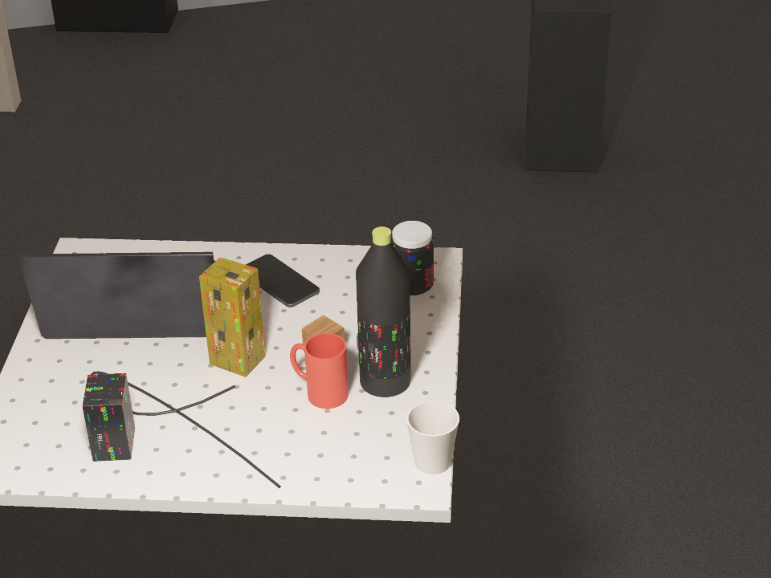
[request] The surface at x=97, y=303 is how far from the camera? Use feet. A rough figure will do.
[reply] 8 feet.
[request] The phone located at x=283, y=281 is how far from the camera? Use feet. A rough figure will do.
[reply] 9 feet.
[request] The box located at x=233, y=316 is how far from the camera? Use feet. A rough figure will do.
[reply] 8 feet.
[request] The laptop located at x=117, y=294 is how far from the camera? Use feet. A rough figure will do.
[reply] 8 feet.
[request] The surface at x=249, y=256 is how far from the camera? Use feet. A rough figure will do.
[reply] 9 feet.
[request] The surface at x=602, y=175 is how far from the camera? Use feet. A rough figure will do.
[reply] 15 feet.
